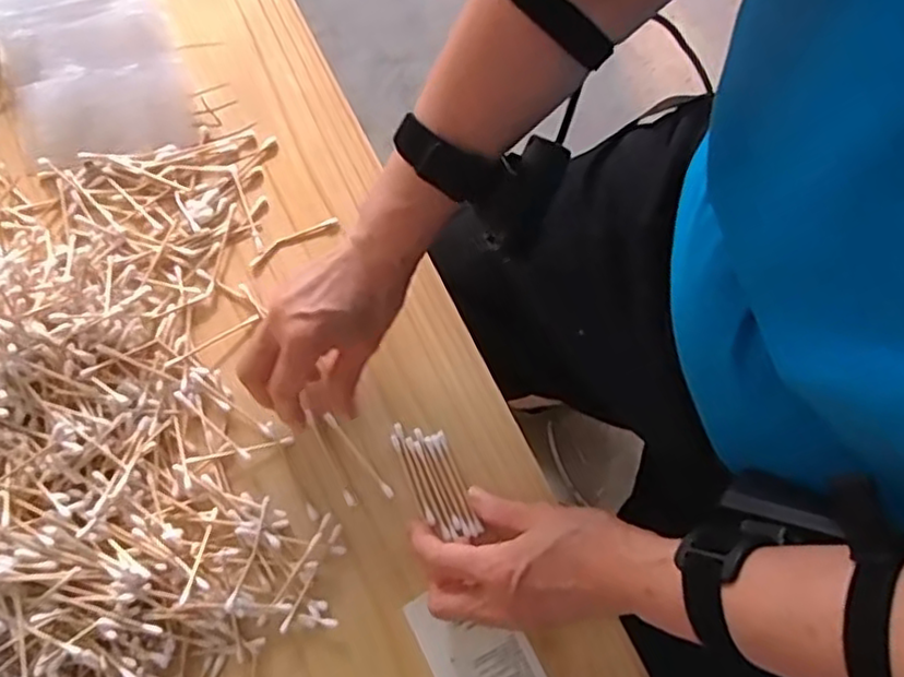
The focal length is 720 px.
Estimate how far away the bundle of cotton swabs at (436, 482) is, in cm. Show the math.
Endpoints: (400, 423), (451, 541)
Actual size: about 8.5 cm
Size in the image = sqrt((451 - 400)^2 + (541 - 423)^2) = 129 px
Depth = focal length * actual size / size in the image = 720 * 8.5 / 129 = 47.4 cm
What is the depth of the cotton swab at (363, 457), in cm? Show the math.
Endpoints: (325, 414), (392, 497)
Actual size: about 7.1 cm
Size in the image = sqrt((392 - 325)^2 + (497 - 414)^2) = 107 px
Depth = focal length * actual size / size in the image = 720 * 7.1 / 107 = 47.8 cm
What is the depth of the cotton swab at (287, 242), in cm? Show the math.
Endpoints: (249, 264), (338, 219)
Actual size: about 7.3 cm
Size in the image = sqrt((338 - 249)^2 + (264 - 219)^2) = 100 px
Depth = focal length * actual size / size in the image = 720 * 7.3 / 100 = 52.6 cm
